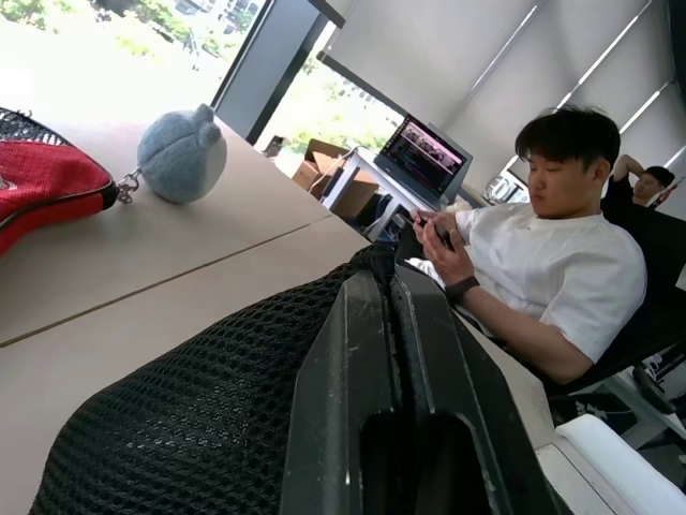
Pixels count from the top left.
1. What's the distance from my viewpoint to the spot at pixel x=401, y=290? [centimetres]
Its depth is about 8.6 cm.
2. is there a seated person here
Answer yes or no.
Yes
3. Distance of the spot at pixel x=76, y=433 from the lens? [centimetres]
Depth: 11.3 cm.
